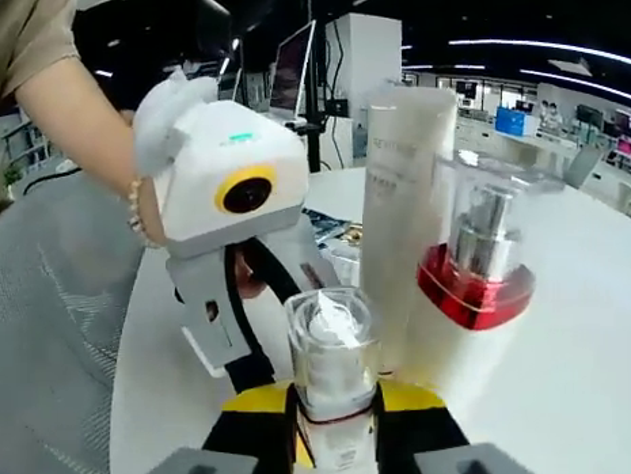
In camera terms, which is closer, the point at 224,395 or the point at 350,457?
the point at 350,457

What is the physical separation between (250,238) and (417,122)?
0.348ft

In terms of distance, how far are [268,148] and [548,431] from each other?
0.249 metres

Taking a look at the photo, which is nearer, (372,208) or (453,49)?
(372,208)

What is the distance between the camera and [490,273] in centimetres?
7.5

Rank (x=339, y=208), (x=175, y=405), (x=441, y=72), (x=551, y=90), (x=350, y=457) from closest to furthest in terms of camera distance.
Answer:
1. (x=350, y=457)
2. (x=175, y=405)
3. (x=339, y=208)
4. (x=551, y=90)
5. (x=441, y=72)

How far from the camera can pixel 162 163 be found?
11.6 centimetres

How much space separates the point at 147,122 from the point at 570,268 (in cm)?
47.5

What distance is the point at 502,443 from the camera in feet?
0.390

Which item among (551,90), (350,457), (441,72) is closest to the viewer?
(350,457)

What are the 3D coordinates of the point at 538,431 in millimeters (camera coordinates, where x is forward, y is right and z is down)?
(117, 153, 133)

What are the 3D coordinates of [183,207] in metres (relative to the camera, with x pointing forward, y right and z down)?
(0.112, -0.056, -0.013)

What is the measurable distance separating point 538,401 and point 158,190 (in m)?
0.283

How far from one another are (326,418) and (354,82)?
4573mm

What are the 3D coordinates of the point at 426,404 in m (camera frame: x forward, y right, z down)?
(0.082, 0.038, 0.058)

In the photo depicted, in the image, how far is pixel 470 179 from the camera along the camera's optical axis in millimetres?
79

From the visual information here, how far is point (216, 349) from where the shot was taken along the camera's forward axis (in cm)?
12.5

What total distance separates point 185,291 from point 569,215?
27.79 inches

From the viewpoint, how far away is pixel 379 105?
4.77 inches

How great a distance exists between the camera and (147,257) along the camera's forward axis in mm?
370

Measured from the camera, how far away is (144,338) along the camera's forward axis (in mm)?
228

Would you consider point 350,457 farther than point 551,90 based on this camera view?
No

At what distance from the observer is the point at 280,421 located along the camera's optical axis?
0.076 meters
